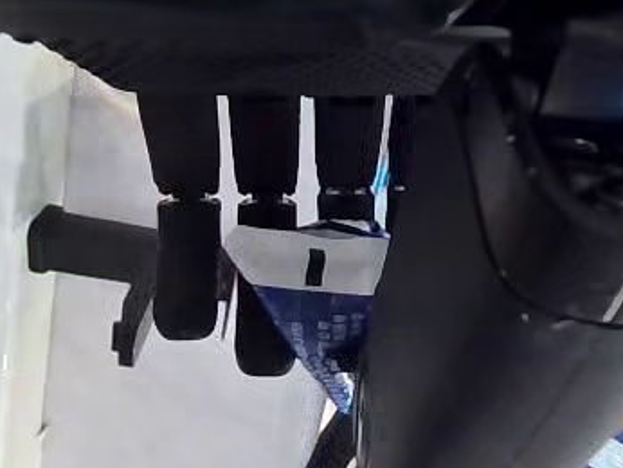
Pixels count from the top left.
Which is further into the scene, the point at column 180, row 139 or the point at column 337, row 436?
the point at column 337, row 436
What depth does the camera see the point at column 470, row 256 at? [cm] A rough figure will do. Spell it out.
five centimetres
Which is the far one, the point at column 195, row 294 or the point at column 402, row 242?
the point at column 195, row 294
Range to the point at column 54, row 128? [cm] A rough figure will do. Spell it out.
forty-nine centimetres
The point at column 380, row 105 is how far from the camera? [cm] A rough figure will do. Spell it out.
fourteen centimetres
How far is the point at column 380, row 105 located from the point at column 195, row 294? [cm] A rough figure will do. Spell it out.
seven centimetres
